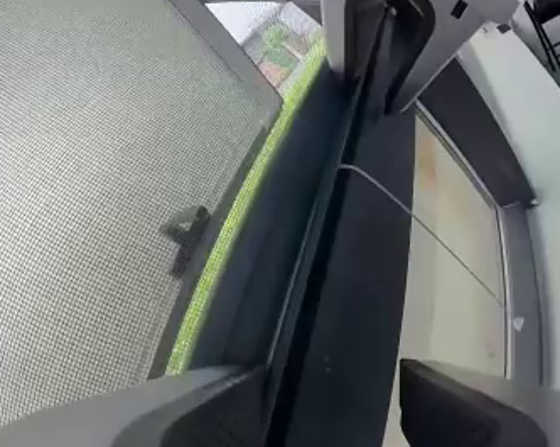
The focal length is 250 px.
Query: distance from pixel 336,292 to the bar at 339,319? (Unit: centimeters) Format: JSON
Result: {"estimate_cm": 2.3}
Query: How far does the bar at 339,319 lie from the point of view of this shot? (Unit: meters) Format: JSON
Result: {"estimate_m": 0.123}
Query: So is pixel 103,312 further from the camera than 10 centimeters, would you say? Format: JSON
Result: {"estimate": true}
